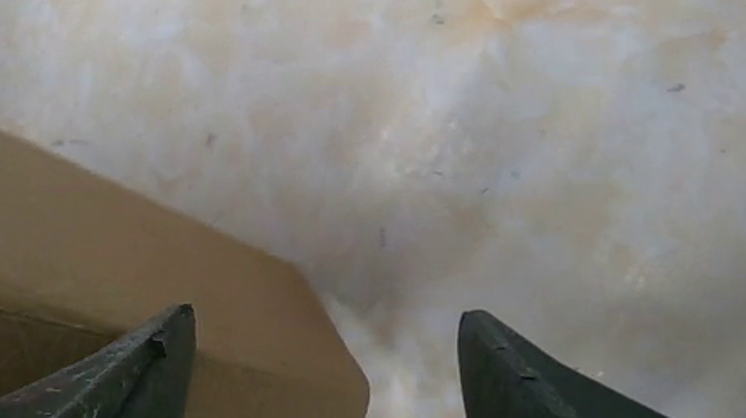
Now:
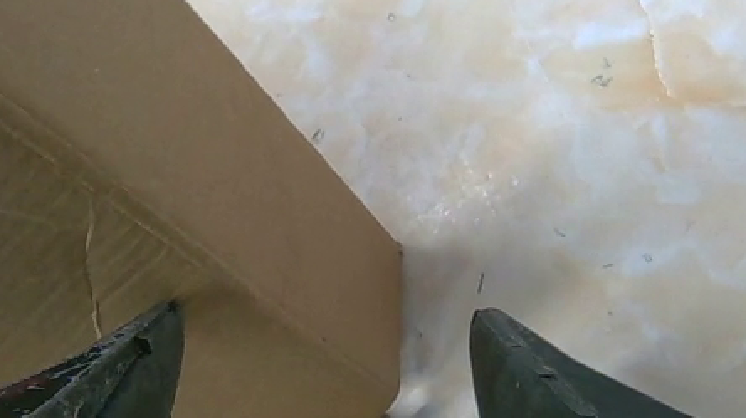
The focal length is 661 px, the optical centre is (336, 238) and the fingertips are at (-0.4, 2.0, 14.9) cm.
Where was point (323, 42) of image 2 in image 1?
[193, 50]
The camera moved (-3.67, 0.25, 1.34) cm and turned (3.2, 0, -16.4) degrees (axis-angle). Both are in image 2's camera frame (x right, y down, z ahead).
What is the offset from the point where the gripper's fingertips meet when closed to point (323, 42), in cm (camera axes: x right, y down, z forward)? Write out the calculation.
In image 1: (193, 50)
Lens distortion: small
Without the rotation = (193, 50) rotated by (-3.2, 0, 16.4) degrees = (248, 57)
Disparity in x = 248 - 323 = -75 px
Pixels from centre = 248 - 336 = -88 px
Depth = (focal length * move right - pixels from centre * move ahead) / disparity = (661 * (-3.67) - (-88) * 1.34) / (-75) = (-2425.87 - (-117.92)) / (-75) = -2307.95 / (-75) = 30.8 cm
Right of the camera = (x - centre x) * depth / focal length = (323 - 336) * 30.8 / 661 = -0.6 cm
Down from the camera = (y - centre y) * depth / focal length = (42 - 238) * 30.8 / 661 = -9.1 cm
From the fingertips = (right, down, depth) - fingertips = (-0.6, -9.1, 30.8) - (-0.4, 2.0, 14.9) = (-0.2, -11.1, 15.9) cm
Would the fingertips close on that exact spot? no
